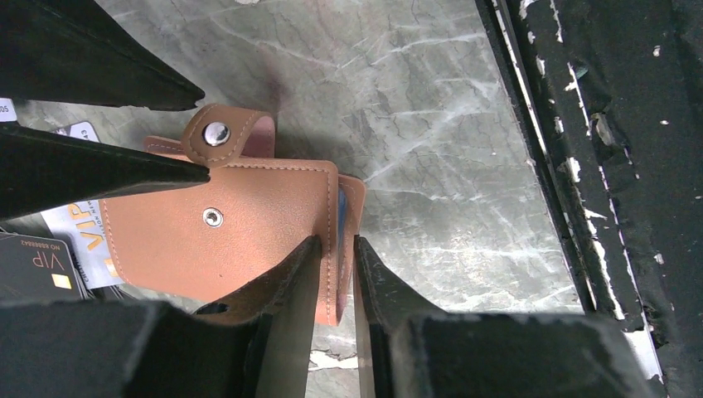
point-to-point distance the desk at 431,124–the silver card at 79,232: 7.5 inches
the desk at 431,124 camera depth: 5.4 inches
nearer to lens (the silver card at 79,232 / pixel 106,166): pixel 106,166
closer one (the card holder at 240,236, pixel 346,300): the card holder at 240,236
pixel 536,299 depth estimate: 6.2 inches
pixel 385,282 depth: 3.7 inches
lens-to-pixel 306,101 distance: 5.7 inches
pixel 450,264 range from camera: 6.2 inches
